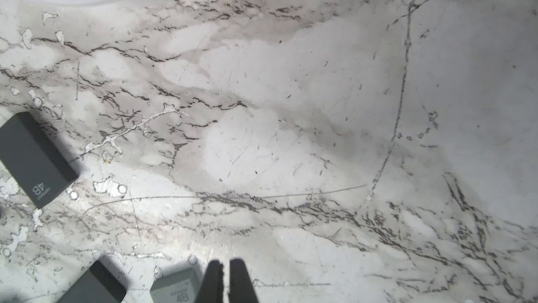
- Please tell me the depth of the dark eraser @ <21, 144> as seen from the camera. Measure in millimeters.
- Approximately 159 mm.
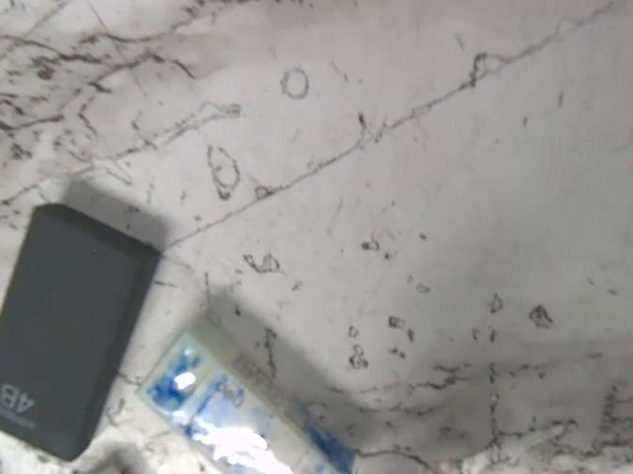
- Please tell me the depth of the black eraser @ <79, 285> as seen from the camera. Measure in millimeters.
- Approximately 126 mm.
